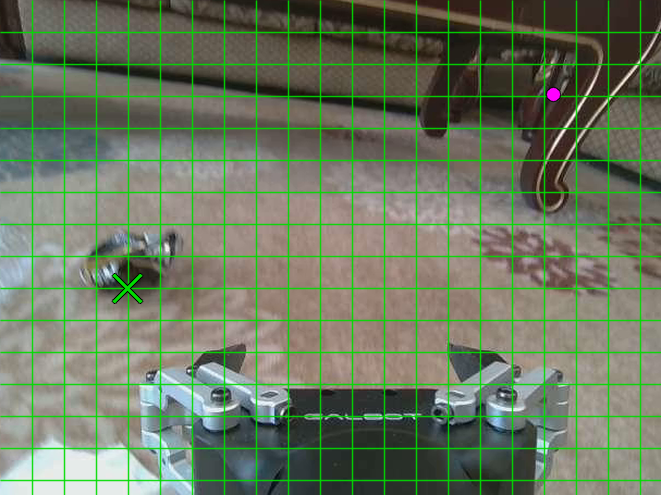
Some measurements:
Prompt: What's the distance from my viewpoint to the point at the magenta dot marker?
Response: 1.610 m

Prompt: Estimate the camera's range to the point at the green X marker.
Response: 0.421 m

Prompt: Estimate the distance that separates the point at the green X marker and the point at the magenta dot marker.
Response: 1.698 m

